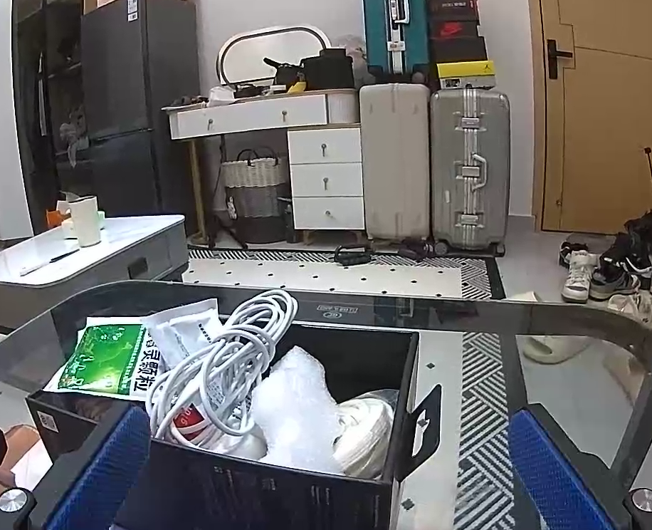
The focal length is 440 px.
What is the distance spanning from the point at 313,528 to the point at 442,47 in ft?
6.542

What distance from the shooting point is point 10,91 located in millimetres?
2292

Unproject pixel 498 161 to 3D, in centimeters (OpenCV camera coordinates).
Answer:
(72.4, -44.2, 170.8)

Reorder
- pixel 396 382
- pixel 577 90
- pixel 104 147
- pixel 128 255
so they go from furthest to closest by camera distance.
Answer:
pixel 104 147
pixel 577 90
pixel 128 255
pixel 396 382

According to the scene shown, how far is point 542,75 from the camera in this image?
6.334 feet

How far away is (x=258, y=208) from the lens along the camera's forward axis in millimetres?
2172

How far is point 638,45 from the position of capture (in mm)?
1684

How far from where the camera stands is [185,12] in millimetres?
2169

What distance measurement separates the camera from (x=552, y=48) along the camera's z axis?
185.9 centimetres

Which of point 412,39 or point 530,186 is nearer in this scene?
point 412,39

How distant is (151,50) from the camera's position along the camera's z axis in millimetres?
1973

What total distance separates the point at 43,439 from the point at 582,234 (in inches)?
98.64

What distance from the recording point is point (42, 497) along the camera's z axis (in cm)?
5.9

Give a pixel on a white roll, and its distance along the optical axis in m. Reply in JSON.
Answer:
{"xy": [366, 431], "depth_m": 0.191}

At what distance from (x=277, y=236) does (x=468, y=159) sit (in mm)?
1010

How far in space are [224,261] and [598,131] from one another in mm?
2053

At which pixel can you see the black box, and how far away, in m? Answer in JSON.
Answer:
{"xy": [281, 520], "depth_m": 0.144}

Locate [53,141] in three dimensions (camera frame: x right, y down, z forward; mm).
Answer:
(-1786, -830, 2381)

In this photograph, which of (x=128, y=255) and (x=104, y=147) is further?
(x=104, y=147)
